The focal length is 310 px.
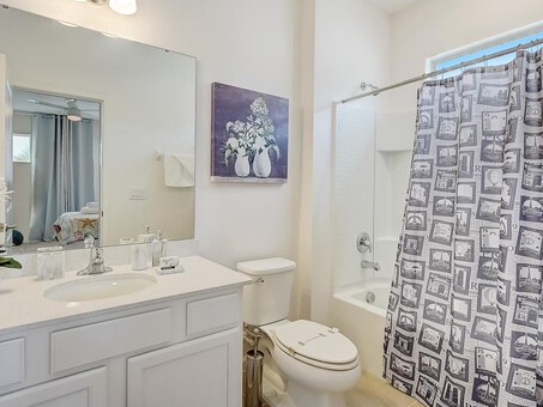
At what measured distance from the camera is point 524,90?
152cm

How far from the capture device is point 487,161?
163 cm

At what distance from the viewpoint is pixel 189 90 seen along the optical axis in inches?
67.9

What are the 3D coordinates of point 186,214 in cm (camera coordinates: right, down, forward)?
(-50, 6, 175)

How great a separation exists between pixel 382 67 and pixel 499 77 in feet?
4.15

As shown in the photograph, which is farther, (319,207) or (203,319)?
(319,207)

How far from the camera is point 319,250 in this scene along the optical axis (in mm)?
2285

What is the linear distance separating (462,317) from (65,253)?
1.97 meters

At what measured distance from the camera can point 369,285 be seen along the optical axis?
2611 mm

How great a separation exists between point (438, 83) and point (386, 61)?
112 cm

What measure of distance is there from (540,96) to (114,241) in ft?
6.87

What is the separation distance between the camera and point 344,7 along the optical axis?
2357 millimetres

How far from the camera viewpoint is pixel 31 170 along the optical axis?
1273mm

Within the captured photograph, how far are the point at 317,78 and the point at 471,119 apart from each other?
987 millimetres

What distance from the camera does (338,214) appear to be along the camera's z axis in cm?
243

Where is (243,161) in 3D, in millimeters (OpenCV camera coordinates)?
(-187, -275, 1973)

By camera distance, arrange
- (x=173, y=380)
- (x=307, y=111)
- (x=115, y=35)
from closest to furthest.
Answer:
(x=173, y=380), (x=115, y=35), (x=307, y=111)

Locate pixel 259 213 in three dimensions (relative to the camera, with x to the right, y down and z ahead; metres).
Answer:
(-0.09, 0.07, 2.11)

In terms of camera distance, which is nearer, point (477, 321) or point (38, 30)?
point (38, 30)

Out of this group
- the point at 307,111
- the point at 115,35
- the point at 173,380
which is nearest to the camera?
the point at 173,380

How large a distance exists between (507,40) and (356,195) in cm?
143

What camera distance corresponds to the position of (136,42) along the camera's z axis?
152cm
